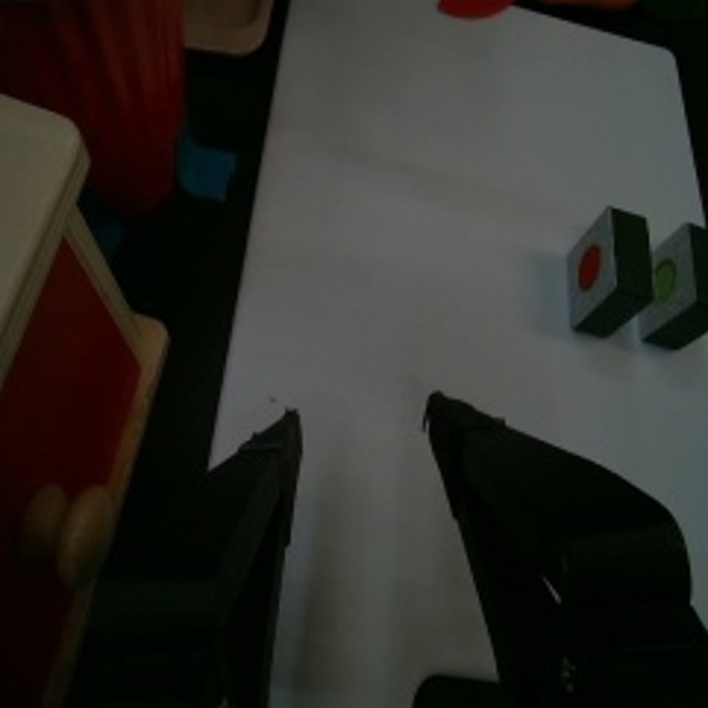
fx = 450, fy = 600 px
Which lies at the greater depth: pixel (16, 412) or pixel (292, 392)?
Pixel (292, 392).
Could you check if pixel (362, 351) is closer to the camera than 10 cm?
No.
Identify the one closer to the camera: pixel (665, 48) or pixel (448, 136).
Pixel (448, 136).
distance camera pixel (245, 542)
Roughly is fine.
9 cm.
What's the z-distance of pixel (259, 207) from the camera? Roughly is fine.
23 cm.
